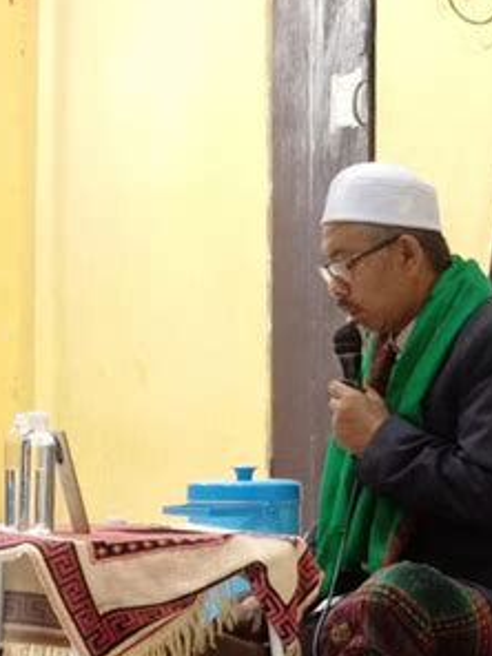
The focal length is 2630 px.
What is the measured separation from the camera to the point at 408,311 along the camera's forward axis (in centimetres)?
487

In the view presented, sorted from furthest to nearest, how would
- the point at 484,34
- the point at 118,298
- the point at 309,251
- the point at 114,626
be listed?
the point at 118,298 → the point at 309,251 → the point at 484,34 → the point at 114,626

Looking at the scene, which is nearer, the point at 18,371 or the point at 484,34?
the point at 484,34

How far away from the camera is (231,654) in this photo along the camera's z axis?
4.78 m

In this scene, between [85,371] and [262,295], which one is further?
[85,371]

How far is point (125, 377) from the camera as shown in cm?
973

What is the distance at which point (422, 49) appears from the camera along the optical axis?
6.85m

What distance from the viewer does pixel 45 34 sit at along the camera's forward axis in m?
10.9

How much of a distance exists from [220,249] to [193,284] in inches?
13.0

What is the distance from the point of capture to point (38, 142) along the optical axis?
11086 mm

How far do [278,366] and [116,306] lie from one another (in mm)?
1966

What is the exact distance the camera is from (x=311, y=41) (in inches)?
305

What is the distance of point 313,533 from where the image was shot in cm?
516

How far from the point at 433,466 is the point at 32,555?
2.38 feet

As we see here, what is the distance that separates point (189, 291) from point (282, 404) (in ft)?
3.63

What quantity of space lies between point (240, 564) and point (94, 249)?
571 centimetres

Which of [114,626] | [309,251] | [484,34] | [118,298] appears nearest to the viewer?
[114,626]

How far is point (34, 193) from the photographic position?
1120 centimetres

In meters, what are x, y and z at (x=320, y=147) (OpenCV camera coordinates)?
(0.22, -0.53, 7.66)

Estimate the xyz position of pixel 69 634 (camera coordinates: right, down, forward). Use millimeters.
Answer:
(-297, 517, 4463)

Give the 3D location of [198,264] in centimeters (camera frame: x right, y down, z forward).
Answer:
(-16, -21, 883)

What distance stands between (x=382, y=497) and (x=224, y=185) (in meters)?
3.77

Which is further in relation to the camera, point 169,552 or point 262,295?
point 262,295
